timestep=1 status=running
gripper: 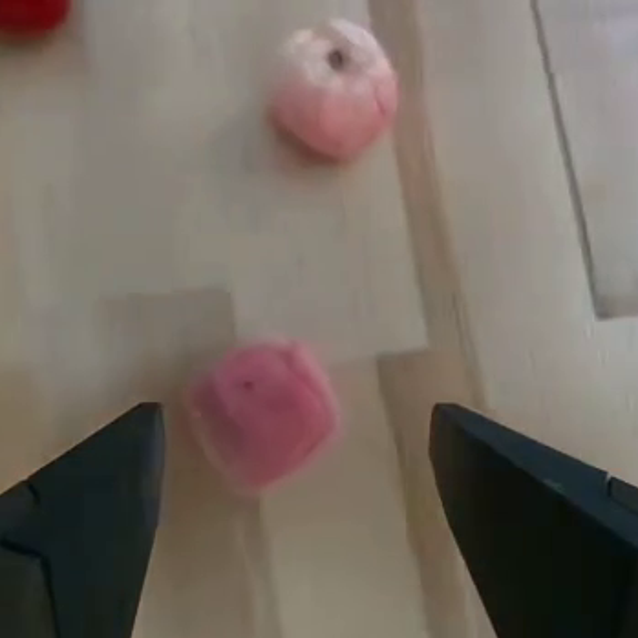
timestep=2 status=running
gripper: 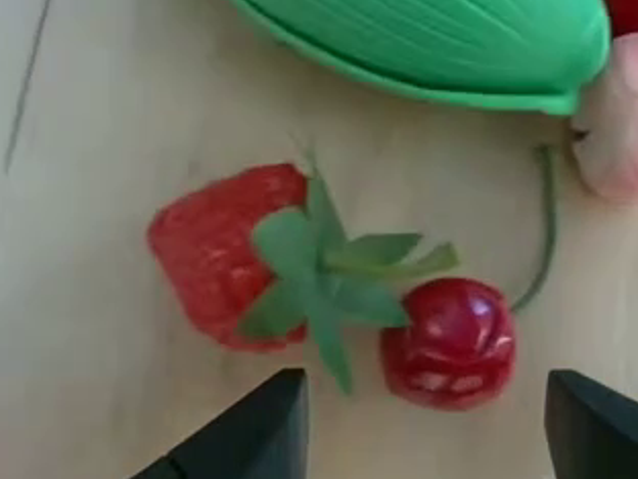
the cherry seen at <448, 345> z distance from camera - 11.3 centimeters
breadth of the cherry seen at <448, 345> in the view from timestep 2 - 2.4 centimeters
